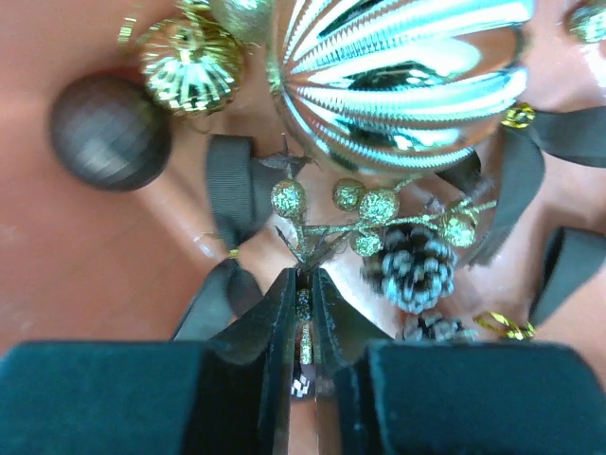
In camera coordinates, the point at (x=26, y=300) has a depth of 13.2 centimetres.
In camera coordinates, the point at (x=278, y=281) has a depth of 12.7 centimetres.
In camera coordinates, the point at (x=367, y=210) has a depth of 13.3 centimetres.
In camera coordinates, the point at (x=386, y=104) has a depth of 9.5 centimetres.
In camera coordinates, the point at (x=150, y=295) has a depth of 17.1 centimetres.
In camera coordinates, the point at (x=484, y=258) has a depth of 17.3 centimetres.
